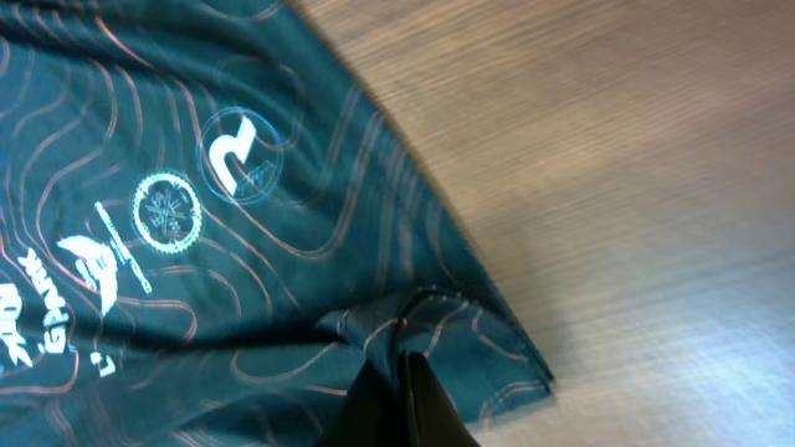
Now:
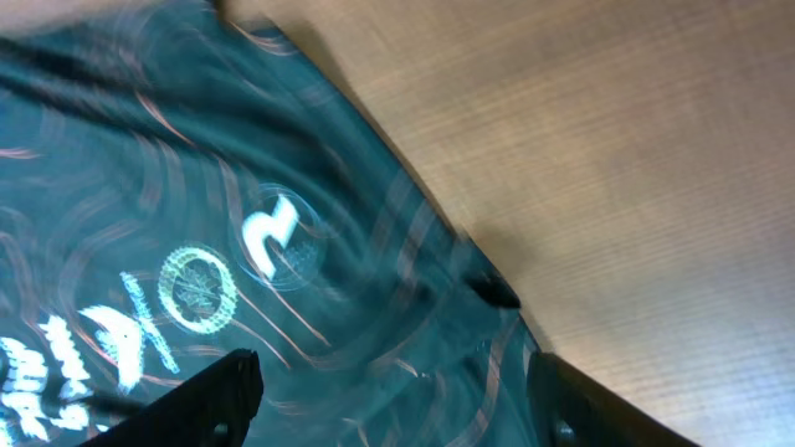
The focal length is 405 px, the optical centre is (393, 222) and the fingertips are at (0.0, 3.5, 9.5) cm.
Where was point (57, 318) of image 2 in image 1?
[32, 250]
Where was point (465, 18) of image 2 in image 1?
out of view
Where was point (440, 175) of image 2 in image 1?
[392, 92]
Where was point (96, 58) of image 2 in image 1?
out of view
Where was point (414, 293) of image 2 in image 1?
[368, 197]
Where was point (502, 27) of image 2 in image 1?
out of view
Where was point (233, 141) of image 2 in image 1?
[191, 62]
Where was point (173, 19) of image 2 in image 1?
out of view
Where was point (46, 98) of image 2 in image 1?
[3, 28]
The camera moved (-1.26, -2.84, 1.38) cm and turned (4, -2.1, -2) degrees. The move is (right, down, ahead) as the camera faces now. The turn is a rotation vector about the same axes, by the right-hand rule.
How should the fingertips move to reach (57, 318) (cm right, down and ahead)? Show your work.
Match in image 1: (32, 250)
Lens distortion: small
Corrected for the turn = (32, 250) rotated by (-4, 2.1, 2) degrees = (55, 265)
Shift in y = 265 − 318 = -53 px
Pixels from centre = 265 − 222 = 43 px
Depth = (focal length × move down − pixels from centre × move ahead) / shift = (405 × (-2.84) − 43 × 1.38) / (-53) = (-1150.2 − 59.34) / (-53) = -1209.54 / (-53) = 22.8 cm
Right of the camera ≈ -19.2 cm
Down from the camera ≈ 5.5 cm
Offset = (right, down, depth) − fingertips = (-19.2, 5.5, 22.8) − (0.0, 3.5, 9.5) = (-19.2, 2.0, 13.3) cm
Between the fingers? no
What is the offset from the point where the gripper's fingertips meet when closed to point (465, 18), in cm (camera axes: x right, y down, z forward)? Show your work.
Match in image 1: out of view, so can't triangulate
Depth ≈ 16.5 cm
Right of the camera = (x − centre x) × depth / focal length = (465 − 393) × 16.5 / 405 = 2.9 cm
Down from the camera = (y − centre y) × depth / focal length = (18 − 222) × 16.5 / 405 = -8.3 cm
Offset = (right, down, depth) − fingertips = (2.9, -8.3, 16.5) − (0.0, 3.5, 9.5) = (2.9, -11.8, 7.0) cm
Between the fingers? no
